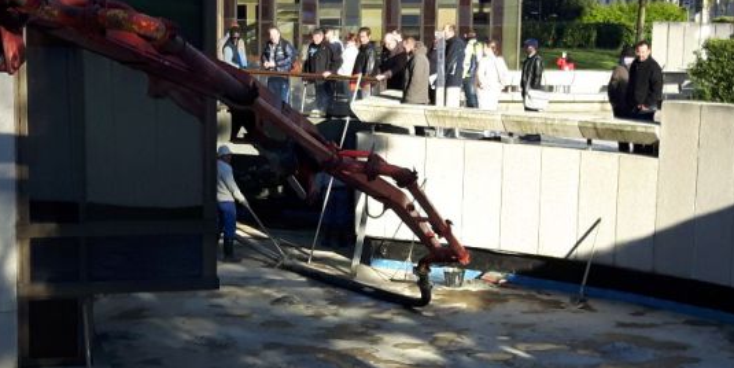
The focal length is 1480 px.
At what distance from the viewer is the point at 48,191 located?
485 inches

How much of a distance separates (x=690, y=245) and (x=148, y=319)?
5998 millimetres

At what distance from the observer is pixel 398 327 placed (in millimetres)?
15874

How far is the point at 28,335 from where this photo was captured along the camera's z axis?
12772 mm

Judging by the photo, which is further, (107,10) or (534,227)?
(534,227)

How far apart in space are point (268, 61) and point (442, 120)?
7534mm

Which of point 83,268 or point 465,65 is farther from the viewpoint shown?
point 465,65

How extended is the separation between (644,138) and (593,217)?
3.75 feet

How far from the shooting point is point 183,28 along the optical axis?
12.0 meters

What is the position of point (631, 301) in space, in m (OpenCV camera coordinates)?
(3.04, 1.35, 17.04)

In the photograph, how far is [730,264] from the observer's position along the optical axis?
52.5ft

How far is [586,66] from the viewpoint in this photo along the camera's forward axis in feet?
181

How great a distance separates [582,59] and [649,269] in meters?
41.7

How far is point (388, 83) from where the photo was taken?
22.0 m

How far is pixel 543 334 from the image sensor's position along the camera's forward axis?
15651 mm

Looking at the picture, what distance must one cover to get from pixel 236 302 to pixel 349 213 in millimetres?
3718

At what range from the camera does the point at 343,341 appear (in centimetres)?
1522

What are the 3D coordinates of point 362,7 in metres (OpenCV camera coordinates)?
(-0.12, -5.01, 42.17)

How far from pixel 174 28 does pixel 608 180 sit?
10483mm

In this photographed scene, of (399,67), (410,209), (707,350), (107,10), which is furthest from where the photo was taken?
(399,67)

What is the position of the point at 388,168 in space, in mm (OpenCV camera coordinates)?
(157, -113, 10625)

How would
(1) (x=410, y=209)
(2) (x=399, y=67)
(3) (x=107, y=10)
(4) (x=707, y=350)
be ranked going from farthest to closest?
(2) (x=399, y=67)
(4) (x=707, y=350)
(1) (x=410, y=209)
(3) (x=107, y=10)

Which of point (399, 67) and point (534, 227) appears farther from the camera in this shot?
point (399, 67)
